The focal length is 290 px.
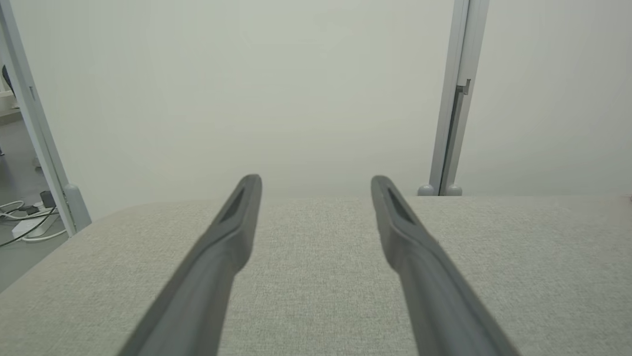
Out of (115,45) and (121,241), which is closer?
(121,241)

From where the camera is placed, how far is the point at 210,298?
0.065m

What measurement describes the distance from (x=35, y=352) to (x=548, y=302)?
0.430 metres

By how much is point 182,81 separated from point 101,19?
211 millimetres

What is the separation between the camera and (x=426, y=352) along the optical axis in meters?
0.063

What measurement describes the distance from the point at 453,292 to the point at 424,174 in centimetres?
70.4

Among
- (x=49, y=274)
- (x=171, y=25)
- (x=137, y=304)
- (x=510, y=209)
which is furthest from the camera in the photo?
(x=171, y=25)

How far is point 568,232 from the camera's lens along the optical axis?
0.332 m

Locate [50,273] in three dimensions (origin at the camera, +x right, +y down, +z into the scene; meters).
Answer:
(-0.302, 0.109, 0.327)

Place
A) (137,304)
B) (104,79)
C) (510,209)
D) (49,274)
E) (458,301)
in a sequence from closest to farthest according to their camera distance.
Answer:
(458,301), (137,304), (49,274), (510,209), (104,79)

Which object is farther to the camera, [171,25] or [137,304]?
[171,25]

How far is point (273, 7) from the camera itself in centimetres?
57.8

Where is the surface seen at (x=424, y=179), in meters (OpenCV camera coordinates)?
(0.277, 0.004, 0.728)

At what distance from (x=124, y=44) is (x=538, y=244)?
83.5cm

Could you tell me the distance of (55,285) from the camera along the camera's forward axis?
0.305 metres

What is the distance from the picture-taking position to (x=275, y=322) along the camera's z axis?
244 mm

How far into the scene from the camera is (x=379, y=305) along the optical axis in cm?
25.2

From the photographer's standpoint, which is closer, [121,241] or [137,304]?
[137,304]

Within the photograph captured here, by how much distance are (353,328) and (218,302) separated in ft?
0.649

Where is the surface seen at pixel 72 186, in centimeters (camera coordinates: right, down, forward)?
(-68.3, 2.4, 80.9)

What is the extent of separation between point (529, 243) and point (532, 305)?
3.95 inches

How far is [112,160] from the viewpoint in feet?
2.506

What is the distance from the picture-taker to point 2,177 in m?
1.466
